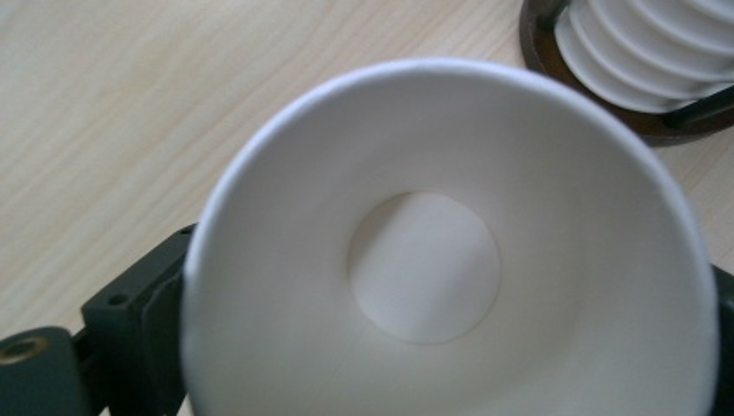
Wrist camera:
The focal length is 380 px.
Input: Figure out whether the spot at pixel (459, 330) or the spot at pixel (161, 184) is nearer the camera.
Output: the spot at pixel (459, 330)
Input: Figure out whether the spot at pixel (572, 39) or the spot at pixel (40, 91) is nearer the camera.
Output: the spot at pixel (572, 39)
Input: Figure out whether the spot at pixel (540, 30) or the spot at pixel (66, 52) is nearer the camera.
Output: the spot at pixel (540, 30)
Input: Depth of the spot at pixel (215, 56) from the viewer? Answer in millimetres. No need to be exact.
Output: 180 millimetres
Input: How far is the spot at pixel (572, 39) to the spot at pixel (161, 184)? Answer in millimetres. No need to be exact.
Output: 183 millimetres
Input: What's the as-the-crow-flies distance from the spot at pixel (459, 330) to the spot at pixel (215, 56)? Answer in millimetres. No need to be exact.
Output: 164 millimetres
